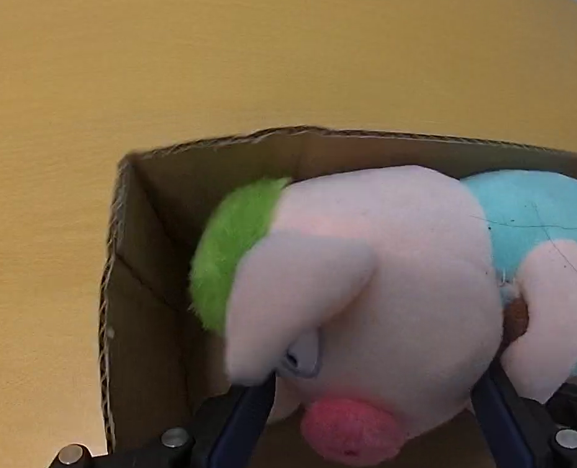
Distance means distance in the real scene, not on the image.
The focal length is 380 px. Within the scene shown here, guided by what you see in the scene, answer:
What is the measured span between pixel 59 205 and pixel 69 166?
0.030 metres

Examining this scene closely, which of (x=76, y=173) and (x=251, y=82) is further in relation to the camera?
(x=251, y=82)

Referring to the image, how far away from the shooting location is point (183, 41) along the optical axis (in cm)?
29.5

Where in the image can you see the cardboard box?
[494,159]

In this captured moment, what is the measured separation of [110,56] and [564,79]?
0.498 meters

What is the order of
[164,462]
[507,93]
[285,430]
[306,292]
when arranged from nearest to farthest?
[164,462]
[306,292]
[285,430]
[507,93]

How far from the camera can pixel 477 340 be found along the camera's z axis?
9.3 centimetres

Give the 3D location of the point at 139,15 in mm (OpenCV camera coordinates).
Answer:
(-157, -211, 311)

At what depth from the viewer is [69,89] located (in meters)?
0.264

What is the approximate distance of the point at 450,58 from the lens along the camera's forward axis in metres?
0.326

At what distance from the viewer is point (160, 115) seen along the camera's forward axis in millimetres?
258

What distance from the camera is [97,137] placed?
245mm

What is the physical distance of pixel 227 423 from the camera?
0.086 m

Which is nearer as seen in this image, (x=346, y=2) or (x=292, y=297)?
(x=292, y=297)

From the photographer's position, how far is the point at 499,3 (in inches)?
16.29

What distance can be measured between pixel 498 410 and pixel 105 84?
32.4 centimetres

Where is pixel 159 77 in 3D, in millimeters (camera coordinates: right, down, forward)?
(-107, -122, 274)

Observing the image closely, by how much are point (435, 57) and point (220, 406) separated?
35.3 cm
